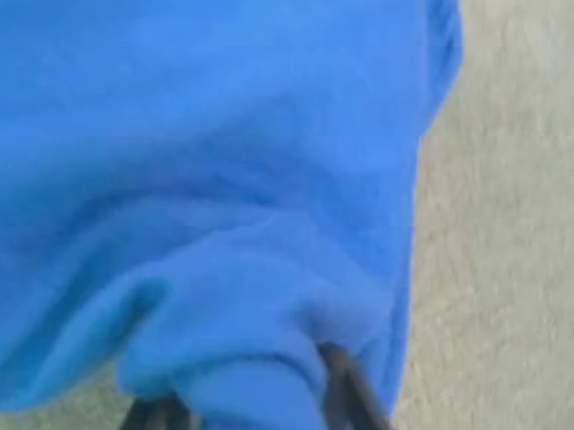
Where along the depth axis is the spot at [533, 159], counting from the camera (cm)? 23.8 centimeters
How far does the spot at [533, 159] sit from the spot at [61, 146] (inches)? 6.9 inches
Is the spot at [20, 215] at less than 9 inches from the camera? Yes
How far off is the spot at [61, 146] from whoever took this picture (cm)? 10.8 centimeters
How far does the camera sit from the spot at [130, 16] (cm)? 11.7 centimeters
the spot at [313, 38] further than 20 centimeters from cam No
